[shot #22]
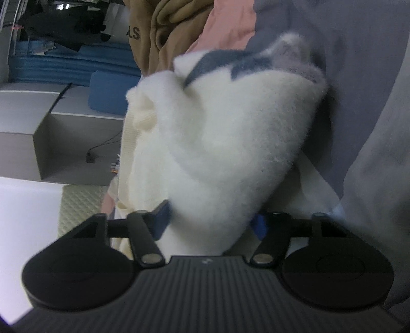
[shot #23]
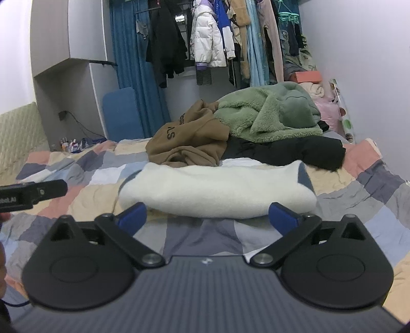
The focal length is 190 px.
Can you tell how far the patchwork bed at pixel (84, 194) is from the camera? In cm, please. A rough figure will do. 64
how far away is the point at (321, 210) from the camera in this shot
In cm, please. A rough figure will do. 39
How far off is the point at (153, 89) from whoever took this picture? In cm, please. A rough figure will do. 237
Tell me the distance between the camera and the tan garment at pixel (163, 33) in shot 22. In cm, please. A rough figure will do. 37
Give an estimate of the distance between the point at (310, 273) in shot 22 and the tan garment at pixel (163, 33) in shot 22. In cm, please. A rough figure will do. 48
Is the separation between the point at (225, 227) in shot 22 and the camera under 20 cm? Yes.
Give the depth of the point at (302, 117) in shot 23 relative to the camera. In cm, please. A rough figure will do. 73
